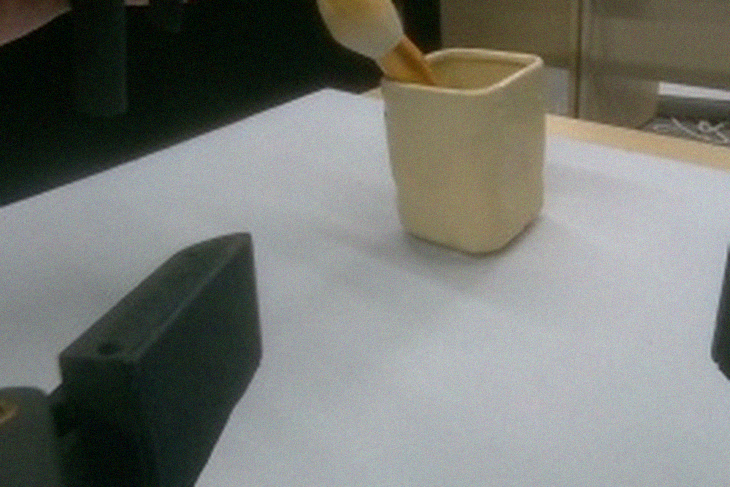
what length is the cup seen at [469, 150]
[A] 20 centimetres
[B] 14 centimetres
B

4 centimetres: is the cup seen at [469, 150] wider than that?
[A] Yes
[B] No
A

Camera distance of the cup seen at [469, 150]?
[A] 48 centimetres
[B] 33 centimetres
B

